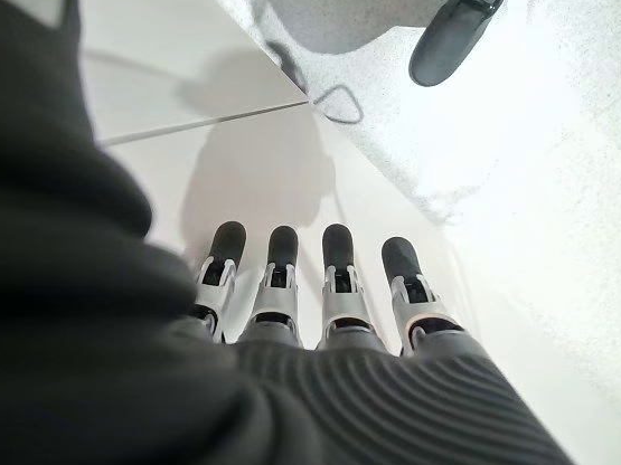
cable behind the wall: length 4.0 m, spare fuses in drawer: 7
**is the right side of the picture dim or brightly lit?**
very bright, nearly washed out

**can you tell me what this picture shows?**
a robot hand with black-tipped grey fingers is held over a white surface, with a pale speckled floor off to the side.

**When you look at this picture and think about how far things are from the camera, which would you say is nearer, the spot at pixel 592,22 or the spot at pixel 546,214? Tell me briefly.**
The spot at pixel 592,22 is closer.

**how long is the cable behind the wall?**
the cable behind the wall is 4.0 m long.

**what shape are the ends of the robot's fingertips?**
they're rounded at the ends.

